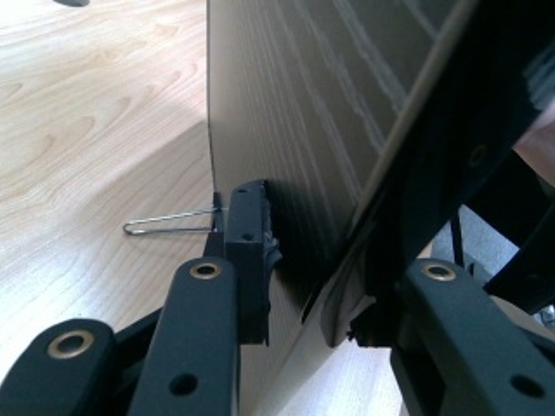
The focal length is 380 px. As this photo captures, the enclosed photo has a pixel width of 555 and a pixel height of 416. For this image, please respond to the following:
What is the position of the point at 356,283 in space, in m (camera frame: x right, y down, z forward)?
(0.015, 0.015, 0.075)

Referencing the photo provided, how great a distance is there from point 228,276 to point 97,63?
15.12 inches

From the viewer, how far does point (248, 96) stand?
0.178m

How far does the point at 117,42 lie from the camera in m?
0.409

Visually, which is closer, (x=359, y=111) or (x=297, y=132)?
(x=359, y=111)

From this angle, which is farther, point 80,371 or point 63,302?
point 63,302

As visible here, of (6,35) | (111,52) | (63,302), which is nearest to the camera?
(63,302)

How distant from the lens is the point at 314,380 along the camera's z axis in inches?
10.77

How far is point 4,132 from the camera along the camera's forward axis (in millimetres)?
281

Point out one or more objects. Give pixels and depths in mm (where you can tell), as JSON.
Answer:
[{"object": "table", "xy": [23, 156], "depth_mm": 277}, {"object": "thin wire stand", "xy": [170, 224]}]

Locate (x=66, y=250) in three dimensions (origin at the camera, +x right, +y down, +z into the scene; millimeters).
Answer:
(-144, 29, 250)

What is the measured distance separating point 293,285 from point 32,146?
28.4cm

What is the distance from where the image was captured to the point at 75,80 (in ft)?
1.142

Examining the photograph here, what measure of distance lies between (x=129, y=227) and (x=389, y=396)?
23.7cm

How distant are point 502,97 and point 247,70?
14.7cm

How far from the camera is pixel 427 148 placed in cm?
5.2

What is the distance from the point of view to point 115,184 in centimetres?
29.9

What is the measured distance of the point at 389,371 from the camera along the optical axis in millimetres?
305
